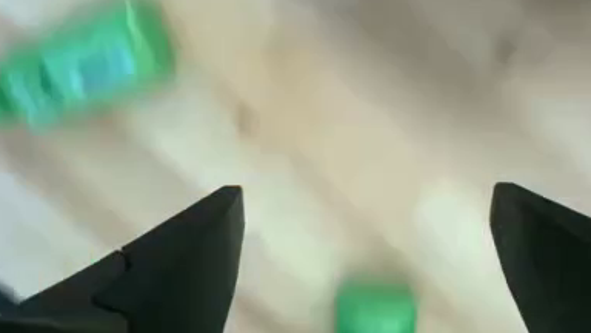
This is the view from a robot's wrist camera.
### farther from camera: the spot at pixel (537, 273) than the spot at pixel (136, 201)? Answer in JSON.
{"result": false}

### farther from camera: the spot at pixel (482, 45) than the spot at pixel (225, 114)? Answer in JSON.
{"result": false}

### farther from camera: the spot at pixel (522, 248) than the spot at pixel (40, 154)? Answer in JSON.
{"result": false}

